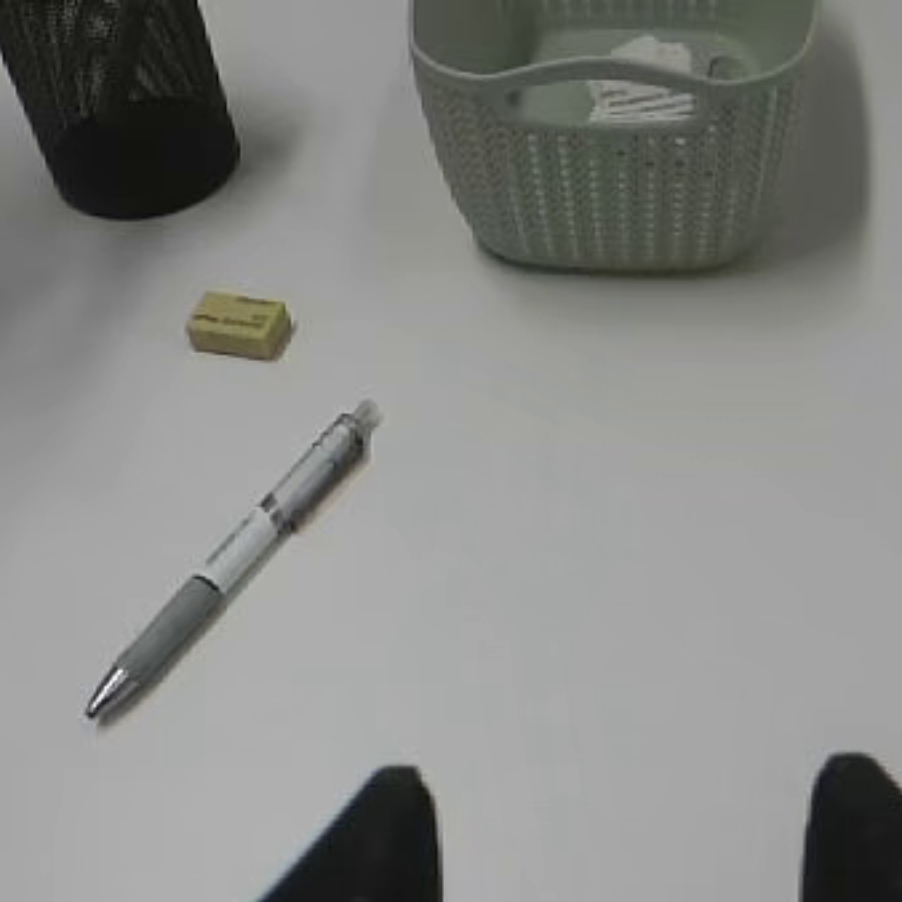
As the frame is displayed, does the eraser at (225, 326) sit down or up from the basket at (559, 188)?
down
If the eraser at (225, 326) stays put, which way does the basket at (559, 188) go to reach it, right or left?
left
